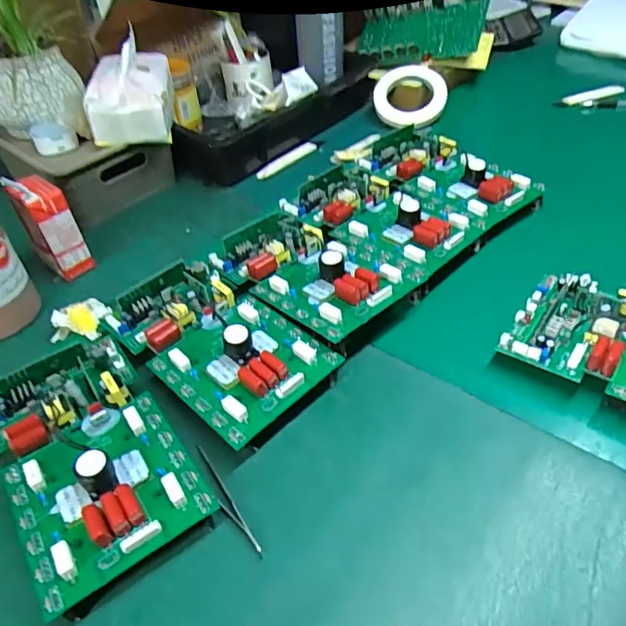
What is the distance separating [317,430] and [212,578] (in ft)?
0.45

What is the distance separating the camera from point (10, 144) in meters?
0.70

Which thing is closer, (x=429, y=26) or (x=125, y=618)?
(x=125, y=618)

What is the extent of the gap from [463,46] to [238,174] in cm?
44.2

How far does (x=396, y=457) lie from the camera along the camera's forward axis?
429 millimetres

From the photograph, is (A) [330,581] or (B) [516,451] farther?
(B) [516,451]

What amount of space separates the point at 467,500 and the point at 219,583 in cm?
19.1

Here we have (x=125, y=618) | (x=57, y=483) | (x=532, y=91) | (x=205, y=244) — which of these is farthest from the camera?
(x=532, y=91)

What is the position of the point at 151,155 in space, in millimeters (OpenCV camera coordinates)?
(-224, -218, 735)

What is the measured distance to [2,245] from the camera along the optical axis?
1.779 feet

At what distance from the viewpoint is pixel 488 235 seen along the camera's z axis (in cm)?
61.2

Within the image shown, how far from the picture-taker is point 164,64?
72.1 cm

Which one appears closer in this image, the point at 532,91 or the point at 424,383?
the point at 424,383

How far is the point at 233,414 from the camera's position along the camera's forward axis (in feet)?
1.42

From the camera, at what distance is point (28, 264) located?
0.62 meters

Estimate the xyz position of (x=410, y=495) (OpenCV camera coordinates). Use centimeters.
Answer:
(7.4, 13.9, 40.6)

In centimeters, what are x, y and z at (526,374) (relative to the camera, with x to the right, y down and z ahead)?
(19.7, 5.7, 49.1)

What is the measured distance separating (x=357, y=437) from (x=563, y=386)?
0.19 m

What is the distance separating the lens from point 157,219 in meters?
0.74

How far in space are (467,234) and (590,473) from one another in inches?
10.82

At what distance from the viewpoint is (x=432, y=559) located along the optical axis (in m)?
0.37

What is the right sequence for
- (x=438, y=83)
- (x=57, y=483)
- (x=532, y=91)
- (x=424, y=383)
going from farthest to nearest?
(x=532, y=91) > (x=438, y=83) > (x=424, y=383) > (x=57, y=483)

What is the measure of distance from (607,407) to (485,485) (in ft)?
0.45
